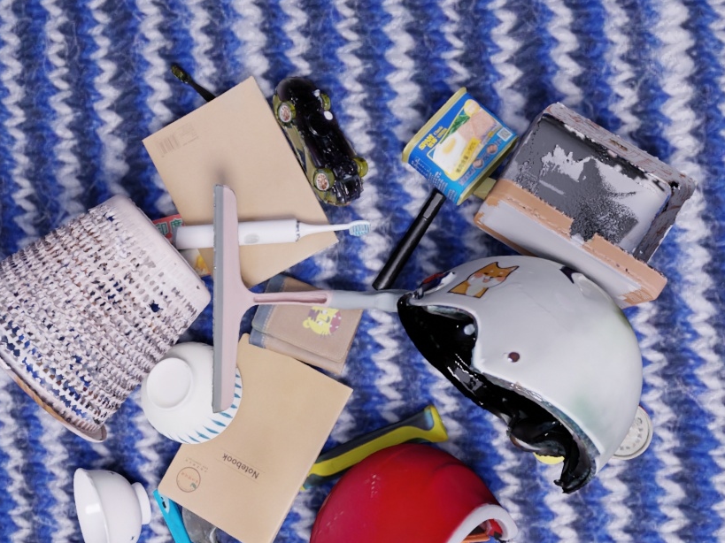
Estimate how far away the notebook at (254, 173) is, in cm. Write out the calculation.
Edge pixels: (197, 108), (282, 271)
True size across the line of sight: about 20.9 cm
Size in pixels = sqrt((282 - 197)^2 + (271 - 108)^2) = 184 px
Focal length: about 810 px
Depth = focal length * true size / size in pixels = 810 * 20.9 / 184 = 92.0 cm
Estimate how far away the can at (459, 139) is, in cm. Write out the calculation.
Edge pixels: (490, 111), (428, 182)
True size across the line of sight: about 10.2 cm
Size in pixels = sqrt((490 - 428)^2 + (182 - 111)^2) = 94 px
Depth = focal length * true size / size in pixels = 810 * 10.2 / 94 = 87.9 cm
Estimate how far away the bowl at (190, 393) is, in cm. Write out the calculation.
Edge pixels: (213, 347), (147, 418)
True size across the line of sight: about 10.9 cm
Size in pixels = sqrt((213 - 147)^2 + (418 - 347)^2) = 97 px
Depth = focal length * true size / size in pixels = 810 * 10.9 / 97 = 91.0 cm
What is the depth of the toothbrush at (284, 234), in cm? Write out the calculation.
Edge pixels: (173, 238), (370, 226)
True size across the line of sight: about 21.8 cm
Size in pixels = sqrt((370 - 173)^2 + (238 - 226)^2) = 197 px
Depth = focal length * true size / size in pixels = 810 * 21.8 / 197 = 89.6 cm
